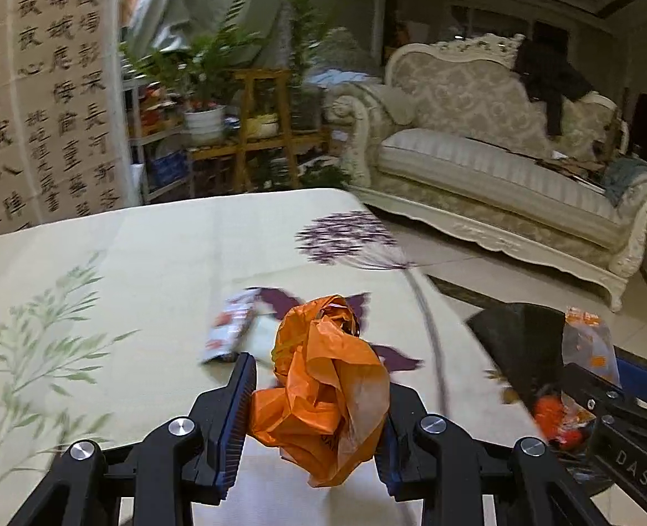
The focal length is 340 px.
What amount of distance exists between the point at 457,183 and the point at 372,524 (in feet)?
4.928

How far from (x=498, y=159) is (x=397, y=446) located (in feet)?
5.278

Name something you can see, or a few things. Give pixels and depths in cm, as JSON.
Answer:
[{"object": "crumpled orange plastic bag", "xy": [327, 393], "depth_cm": 9.4}, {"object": "printed wrapper", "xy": [229, 325], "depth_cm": 22.0}, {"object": "floral tablecloth", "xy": [79, 266], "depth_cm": 29.3}]

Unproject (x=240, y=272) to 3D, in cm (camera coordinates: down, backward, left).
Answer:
(0.8, -30.3, 7.6)

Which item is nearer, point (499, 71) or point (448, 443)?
point (448, 443)

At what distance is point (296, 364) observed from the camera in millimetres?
104

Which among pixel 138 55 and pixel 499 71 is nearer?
pixel 138 55

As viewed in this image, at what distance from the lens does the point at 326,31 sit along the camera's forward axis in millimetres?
1290

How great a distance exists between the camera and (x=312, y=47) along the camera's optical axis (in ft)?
3.793

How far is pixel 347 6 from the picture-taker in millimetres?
3236

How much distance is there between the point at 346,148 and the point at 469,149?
60.9 cm

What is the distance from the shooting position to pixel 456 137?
1560mm

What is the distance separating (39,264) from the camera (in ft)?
0.955

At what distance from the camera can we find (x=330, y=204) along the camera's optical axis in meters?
0.429

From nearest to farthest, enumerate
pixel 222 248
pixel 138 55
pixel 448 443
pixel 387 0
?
1. pixel 448 443
2. pixel 222 248
3. pixel 138 55
4. pixel 387 0

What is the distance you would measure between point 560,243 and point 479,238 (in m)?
0.412

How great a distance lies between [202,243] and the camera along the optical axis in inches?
13.41

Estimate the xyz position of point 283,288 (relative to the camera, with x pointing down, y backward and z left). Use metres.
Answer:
(0.022, -0.286, 0.034)
